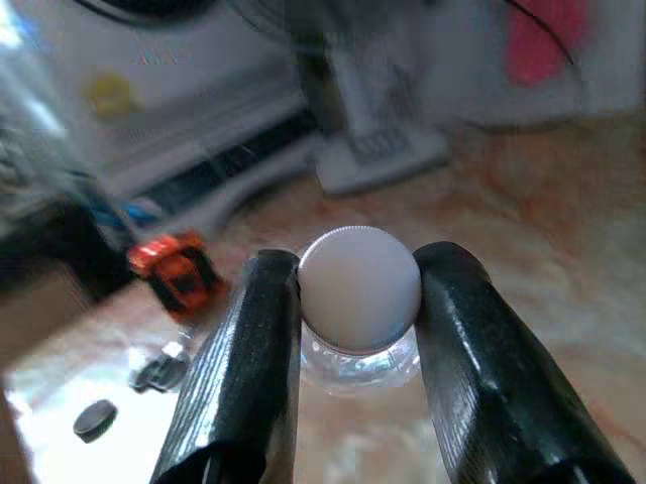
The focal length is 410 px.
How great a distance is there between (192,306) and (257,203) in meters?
0.306

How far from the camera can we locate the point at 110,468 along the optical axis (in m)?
0.337

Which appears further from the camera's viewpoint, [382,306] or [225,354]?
[382,306]

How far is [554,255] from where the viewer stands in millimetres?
405

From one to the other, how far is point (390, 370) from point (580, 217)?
42.4cm

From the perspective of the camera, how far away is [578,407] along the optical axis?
0.060m

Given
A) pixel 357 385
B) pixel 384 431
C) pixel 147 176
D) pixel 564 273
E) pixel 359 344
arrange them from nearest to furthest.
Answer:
pixel 359 344
pixel 357 385
pixel 384 431
pixel 564 273
pixel 147 176

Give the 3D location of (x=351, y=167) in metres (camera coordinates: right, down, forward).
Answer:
(0.043, -0.126, 0.700)

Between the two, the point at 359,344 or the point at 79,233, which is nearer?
the point at 359,344

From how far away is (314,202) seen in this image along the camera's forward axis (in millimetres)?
717

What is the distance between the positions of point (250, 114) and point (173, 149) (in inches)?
8.03

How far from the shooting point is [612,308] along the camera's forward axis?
331 mm

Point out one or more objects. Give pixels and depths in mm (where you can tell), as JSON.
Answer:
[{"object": "small clear bottle", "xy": [357, 349]}, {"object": "white cap", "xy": [359, 286], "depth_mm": 90}]

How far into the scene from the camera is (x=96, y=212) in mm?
910

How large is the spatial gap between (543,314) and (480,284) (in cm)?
31.2

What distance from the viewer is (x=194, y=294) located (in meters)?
0.524

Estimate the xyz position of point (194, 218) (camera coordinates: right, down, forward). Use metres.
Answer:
(-0.291, -0.053, 0.908)

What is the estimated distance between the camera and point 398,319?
87 mm
